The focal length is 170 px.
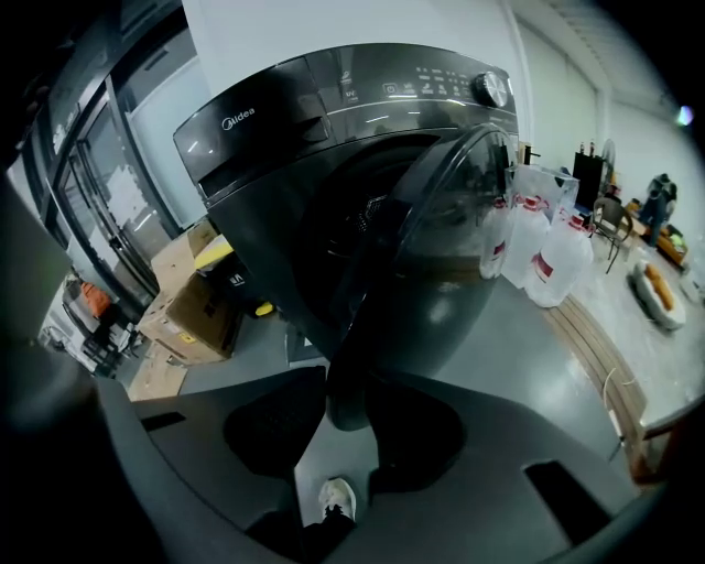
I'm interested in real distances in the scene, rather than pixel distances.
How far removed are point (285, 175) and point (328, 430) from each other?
2.496ft

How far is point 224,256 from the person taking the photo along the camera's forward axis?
70.0 centimetres

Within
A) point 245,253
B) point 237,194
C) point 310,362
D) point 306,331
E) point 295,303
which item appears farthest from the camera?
point 310,362

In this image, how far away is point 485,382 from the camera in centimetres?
46.6

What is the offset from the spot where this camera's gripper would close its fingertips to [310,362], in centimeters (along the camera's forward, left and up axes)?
(60.8, 17.8, -30.6)

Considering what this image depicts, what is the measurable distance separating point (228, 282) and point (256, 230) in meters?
0.821

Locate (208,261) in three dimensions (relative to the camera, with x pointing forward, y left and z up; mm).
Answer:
(683, 710, 118)

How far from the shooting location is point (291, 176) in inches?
7.51

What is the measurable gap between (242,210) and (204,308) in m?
0.901

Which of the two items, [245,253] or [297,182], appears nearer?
[297,182]

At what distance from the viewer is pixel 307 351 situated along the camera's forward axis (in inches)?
29.61

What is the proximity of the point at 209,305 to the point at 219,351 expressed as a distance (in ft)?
0.909

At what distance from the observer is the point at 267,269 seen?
28.3cm

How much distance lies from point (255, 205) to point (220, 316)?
0.990 meters

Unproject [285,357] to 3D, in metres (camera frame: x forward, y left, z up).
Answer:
(0.774, 0.327, -0.367)

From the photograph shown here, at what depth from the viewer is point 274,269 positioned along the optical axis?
0.930 feet

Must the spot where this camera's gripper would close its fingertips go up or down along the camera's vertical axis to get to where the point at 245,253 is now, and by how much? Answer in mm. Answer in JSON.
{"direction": "up", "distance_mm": 107}

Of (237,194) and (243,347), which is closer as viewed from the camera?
(237,194)

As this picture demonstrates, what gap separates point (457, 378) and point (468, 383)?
47 millimetres

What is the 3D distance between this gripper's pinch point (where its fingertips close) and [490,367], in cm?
72.7

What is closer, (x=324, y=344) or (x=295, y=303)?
(x=295, y=303)

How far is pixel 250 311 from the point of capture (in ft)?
3.337

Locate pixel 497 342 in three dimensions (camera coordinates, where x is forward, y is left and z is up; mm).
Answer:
(546, -619, -241)

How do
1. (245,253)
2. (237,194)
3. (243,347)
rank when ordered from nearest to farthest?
(237,194) → (245,253) → (243,347)

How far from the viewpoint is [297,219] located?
0.756 ft

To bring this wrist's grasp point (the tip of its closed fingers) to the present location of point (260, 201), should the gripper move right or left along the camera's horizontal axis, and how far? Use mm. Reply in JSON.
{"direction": "left", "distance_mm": 120}

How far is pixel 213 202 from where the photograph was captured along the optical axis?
191 millimetres
